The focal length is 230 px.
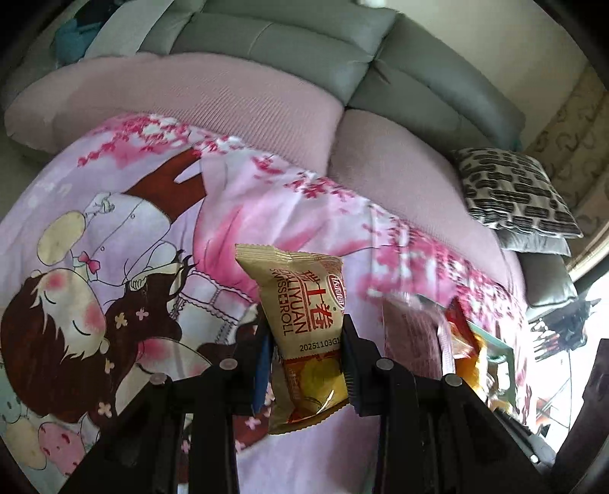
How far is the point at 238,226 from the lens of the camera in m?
0.22

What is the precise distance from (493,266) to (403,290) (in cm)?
37.8

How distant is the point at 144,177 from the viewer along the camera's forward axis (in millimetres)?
202

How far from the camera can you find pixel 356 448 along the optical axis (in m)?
0.16

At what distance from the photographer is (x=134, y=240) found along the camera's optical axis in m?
0.17

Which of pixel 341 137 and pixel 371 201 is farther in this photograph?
pixel 341 137

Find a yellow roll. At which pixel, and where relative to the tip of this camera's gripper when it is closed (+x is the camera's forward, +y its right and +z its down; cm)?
(305, 323), offset (-3.0, 0.1, -0.7)

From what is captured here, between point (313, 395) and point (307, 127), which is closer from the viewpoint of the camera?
point (313, 395)

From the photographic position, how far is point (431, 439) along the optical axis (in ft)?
0.17

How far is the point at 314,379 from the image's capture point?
97mm

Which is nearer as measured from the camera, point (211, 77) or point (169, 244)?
point (169, 244)

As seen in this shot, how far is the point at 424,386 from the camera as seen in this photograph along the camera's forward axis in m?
0.07

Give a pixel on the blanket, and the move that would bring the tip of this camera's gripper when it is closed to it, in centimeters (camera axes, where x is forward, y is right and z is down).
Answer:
(289,213), offset (13.0, -1.5, -8.9)

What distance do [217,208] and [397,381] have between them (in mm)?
213

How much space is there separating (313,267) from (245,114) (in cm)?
38.8

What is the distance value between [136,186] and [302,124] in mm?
359

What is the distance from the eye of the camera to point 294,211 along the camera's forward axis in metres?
0.27

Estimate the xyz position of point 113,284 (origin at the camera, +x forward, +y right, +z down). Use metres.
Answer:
(0.147, -0.158, 0.019)

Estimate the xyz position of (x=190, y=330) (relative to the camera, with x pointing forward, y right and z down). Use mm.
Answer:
(165, -90, 55)
